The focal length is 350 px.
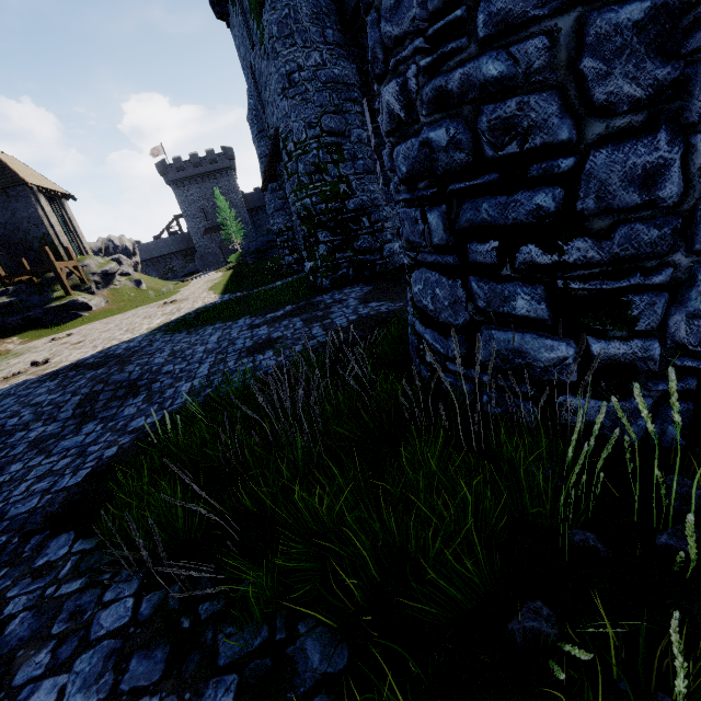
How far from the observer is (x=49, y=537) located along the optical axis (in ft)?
12.3

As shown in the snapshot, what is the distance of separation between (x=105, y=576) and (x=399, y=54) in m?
5.45

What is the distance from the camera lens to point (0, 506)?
4520 millimetres

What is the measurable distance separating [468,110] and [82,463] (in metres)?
6.45

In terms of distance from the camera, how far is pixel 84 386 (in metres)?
8.29

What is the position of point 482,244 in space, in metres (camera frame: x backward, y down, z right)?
(-3.23, -0.97, 1.22)

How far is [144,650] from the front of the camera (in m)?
2.37

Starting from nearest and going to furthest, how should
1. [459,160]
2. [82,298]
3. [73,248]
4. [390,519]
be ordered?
[390,519], [459,160], [82,298], [73,248]

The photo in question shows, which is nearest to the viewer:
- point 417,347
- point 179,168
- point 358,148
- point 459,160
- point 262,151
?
point 459,160

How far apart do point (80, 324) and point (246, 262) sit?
84.0 ft

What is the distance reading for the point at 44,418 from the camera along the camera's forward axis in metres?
7.17

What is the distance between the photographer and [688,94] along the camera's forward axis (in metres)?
2.30

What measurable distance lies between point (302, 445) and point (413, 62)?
392 cm

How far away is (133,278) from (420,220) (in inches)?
1288

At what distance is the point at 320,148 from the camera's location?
1216 centimetres

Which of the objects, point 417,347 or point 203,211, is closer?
point 417,347

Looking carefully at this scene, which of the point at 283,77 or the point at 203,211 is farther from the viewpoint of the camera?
the point at 203,211

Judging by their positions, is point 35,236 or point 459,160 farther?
point 35,236

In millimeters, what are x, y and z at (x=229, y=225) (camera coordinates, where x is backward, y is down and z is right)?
(-52094, -18640, -17989)

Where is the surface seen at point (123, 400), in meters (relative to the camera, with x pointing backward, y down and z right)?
(-7.39, 1.05, -4.79)

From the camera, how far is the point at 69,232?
98.4 feet

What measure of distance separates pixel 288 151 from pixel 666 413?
1362 centimetres

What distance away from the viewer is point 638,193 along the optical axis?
8.27 feet
